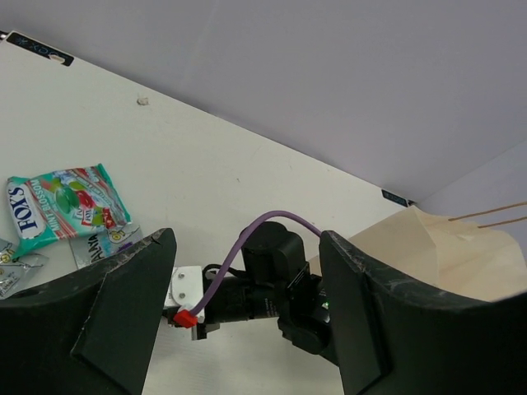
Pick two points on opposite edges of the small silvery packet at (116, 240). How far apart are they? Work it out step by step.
Actual size ≈ 10.5 cm
Edges: (74, 254), (141, 232)
Size in pixels = √((141 − 74)² + (254 − 232)²) = 71 px
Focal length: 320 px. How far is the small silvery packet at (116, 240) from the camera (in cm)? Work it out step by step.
Distance = focal length × actual size / size in pixels = 320 × 10.5 / 71 = 47.3 cm
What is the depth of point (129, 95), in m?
0.692
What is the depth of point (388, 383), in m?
0.076
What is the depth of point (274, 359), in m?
0.547
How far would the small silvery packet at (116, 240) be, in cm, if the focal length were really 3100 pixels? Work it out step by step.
Distance = focal length × actual size / size in pixels = 3100 × 10.5 / 71 = 458.5 cm
